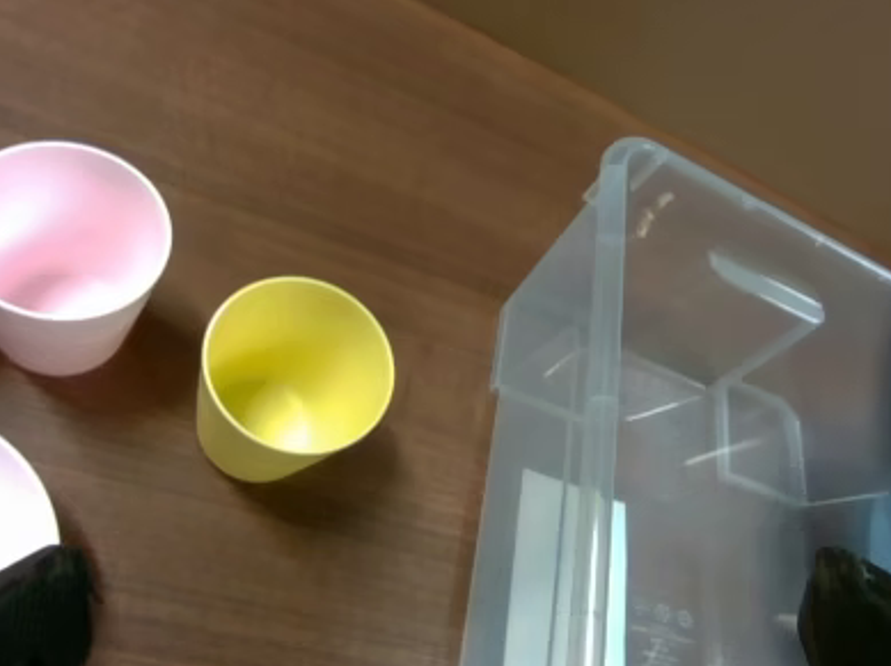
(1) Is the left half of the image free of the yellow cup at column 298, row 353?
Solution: no
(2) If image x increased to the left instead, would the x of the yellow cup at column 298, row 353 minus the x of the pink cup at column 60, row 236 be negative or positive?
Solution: negative
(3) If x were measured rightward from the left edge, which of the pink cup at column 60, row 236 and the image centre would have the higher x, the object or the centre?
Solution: the centre
